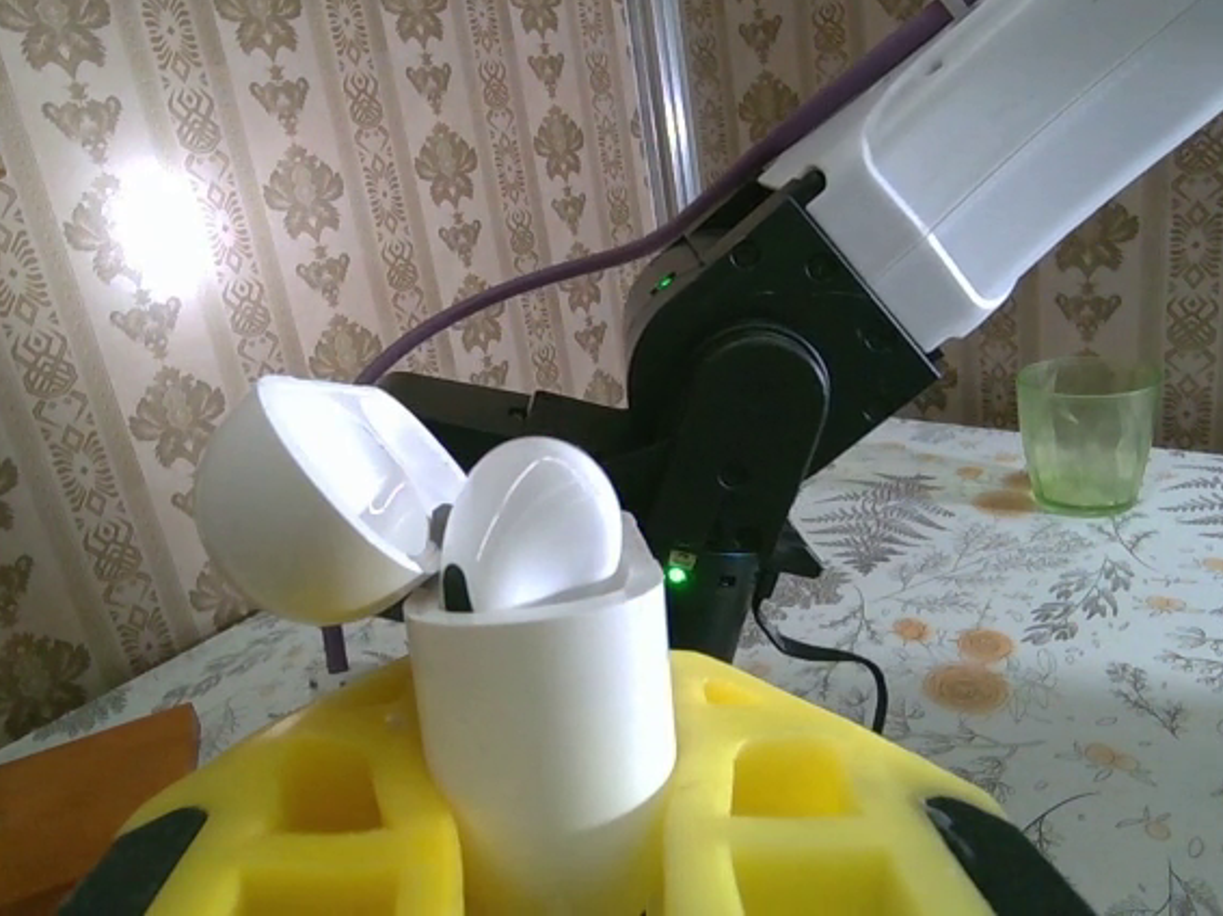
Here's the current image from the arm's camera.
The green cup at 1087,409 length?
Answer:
11.2 cm
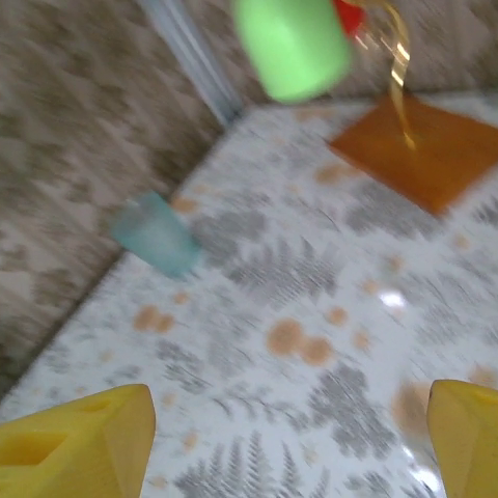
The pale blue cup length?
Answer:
11.7 cm
